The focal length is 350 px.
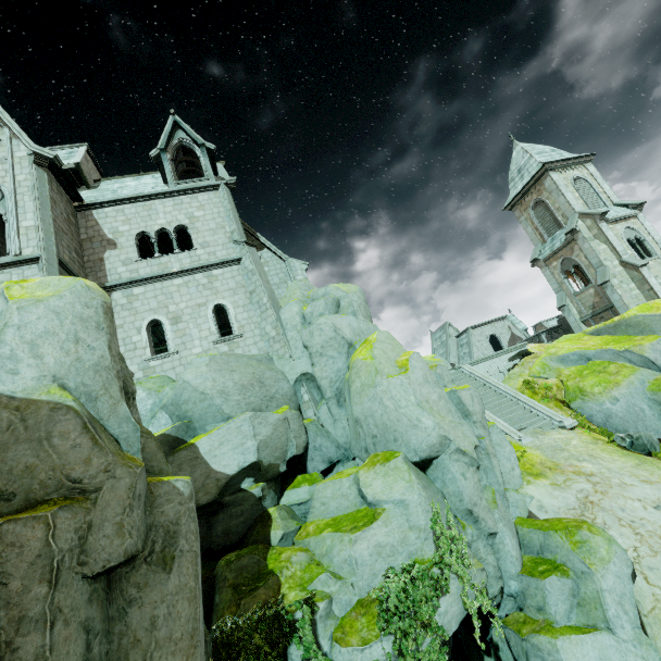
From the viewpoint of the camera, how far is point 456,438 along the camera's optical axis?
429 inches

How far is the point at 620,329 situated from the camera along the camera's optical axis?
2136cm

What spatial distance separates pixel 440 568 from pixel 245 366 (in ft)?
31.5

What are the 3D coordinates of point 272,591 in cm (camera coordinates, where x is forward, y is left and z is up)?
(834, 139, -623)

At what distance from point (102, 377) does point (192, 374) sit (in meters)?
7.37

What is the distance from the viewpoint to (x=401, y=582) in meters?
7.82

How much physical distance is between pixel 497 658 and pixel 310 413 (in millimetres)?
9935

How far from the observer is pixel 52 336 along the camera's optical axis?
17.8 ft

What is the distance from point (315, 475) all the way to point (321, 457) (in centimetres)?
85

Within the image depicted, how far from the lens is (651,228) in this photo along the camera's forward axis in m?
27.7

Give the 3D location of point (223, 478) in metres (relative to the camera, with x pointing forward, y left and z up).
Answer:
(10.97, 3.38, -4.67)

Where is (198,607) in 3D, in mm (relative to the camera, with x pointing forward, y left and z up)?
(5283, 2001, -4181)

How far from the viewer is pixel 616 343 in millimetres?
20533

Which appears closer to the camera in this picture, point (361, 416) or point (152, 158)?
point (361, 416)

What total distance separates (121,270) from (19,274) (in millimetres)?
4383

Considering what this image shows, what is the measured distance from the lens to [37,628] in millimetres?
3484

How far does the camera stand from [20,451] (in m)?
4.42

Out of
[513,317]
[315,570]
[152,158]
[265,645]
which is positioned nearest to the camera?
[265,645]

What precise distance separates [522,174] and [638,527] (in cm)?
3095

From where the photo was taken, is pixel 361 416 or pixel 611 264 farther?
pixel 611 264

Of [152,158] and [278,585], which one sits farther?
[152,158]

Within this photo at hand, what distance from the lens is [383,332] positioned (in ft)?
46.8

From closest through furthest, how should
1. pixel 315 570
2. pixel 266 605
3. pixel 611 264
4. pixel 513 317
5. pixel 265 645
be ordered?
pixel 265 645
pixel 266 605
pixel 315 570
pixel 611 264
pixel 513 317
